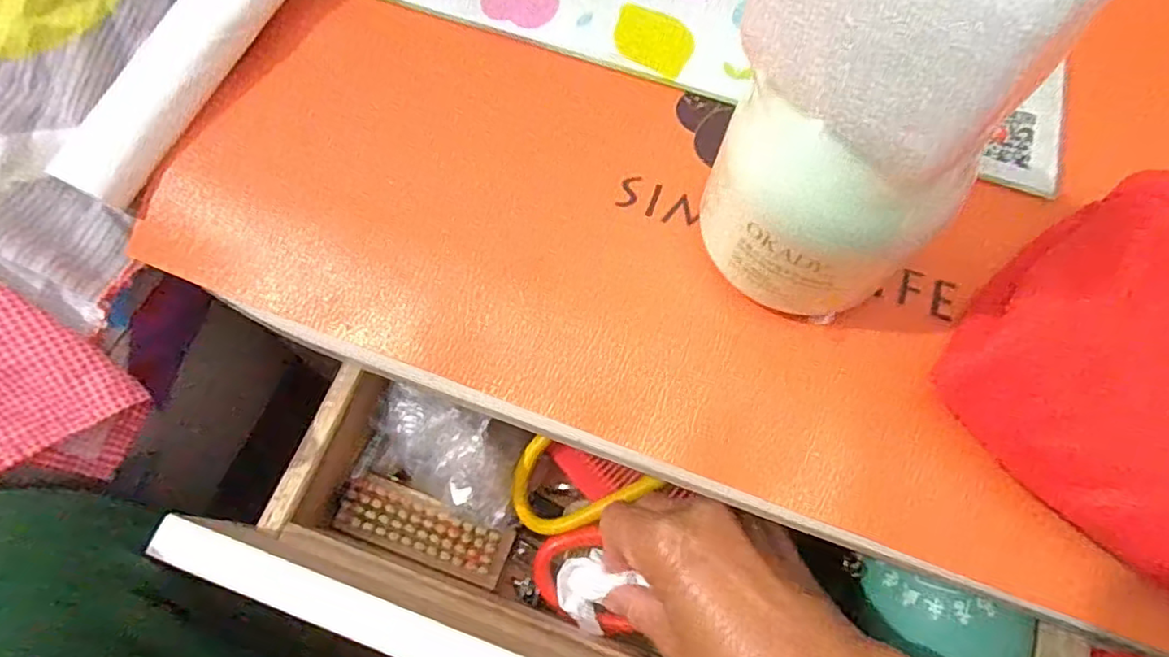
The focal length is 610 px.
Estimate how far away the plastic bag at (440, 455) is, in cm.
31.5
